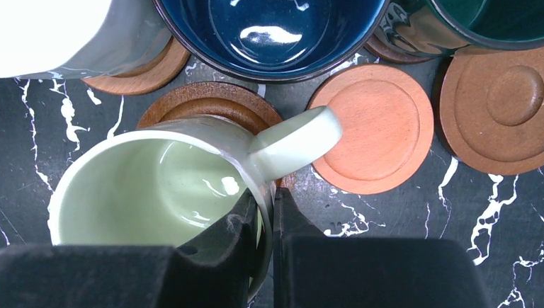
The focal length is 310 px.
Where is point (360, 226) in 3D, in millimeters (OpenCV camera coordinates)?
(67, 55, 229)

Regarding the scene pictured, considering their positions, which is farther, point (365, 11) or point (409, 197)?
point (409, 197)

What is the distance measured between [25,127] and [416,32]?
243mm

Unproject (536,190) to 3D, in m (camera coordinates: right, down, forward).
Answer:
(0.203, 0.028, 0.225)

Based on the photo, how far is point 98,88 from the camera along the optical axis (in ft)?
0.641

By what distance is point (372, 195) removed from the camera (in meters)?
0.224

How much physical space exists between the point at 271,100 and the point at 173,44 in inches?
2.73

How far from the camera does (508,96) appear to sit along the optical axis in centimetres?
20.3

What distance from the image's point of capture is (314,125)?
12.4 centimetres

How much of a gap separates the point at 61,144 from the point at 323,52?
0.183 m

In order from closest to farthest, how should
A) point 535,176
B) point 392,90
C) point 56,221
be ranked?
1. point 56,221
2. point 392,90
3. point 535,176

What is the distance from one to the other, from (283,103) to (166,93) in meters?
0.078

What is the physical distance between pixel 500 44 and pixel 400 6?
1.73 inches

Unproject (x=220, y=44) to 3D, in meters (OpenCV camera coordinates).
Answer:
(-0.030, -0.065, 0.184)

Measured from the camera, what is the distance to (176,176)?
0.561 feet

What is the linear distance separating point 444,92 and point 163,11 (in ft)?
0.577

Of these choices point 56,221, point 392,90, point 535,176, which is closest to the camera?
point 56,221

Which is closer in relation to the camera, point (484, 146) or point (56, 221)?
point (56, 221)

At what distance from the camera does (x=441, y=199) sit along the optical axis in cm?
22.5

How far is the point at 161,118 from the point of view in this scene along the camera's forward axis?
199mm

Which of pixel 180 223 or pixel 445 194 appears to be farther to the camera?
pixel 445 194

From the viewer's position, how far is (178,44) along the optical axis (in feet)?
0.623

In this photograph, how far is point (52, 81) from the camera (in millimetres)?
201
